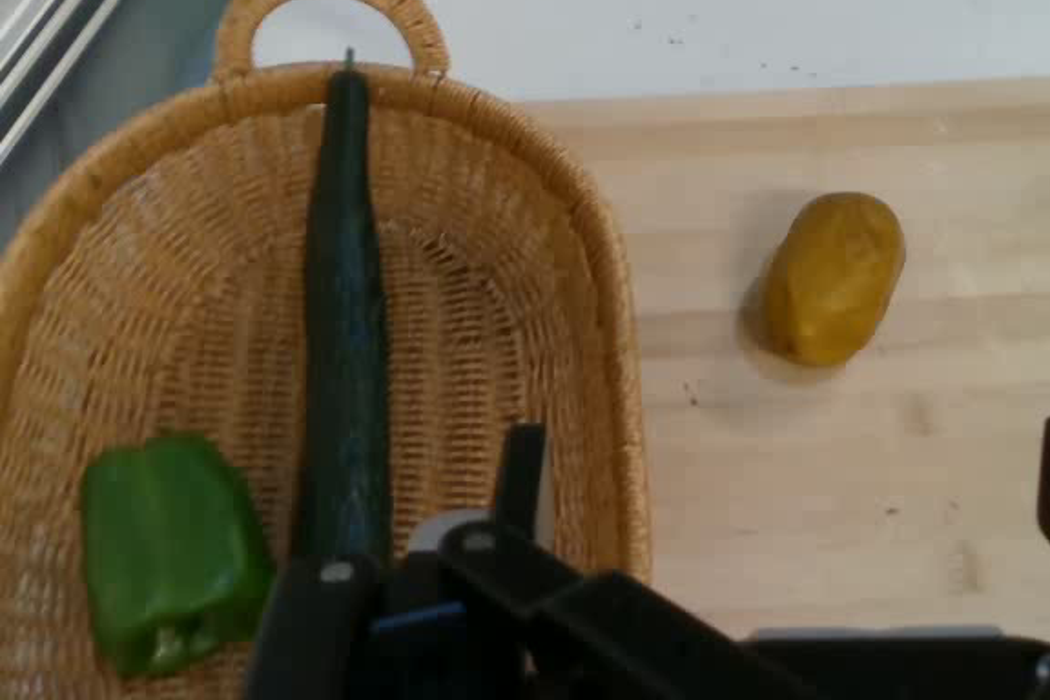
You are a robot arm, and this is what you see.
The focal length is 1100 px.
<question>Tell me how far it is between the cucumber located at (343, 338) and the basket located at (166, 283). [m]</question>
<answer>Around 0.121 m.</answer>
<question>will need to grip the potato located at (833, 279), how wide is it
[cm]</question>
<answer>Around 5.7 cm.</answer>
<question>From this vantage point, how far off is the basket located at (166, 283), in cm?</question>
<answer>Around 52.3 cm.</answer>
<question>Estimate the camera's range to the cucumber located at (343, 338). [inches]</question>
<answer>Around 17.9 in.</answer>
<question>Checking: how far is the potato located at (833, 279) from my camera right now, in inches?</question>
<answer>Around 19.6 in.</answer>
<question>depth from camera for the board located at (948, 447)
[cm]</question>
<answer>Around 51.6 cm.</answer>
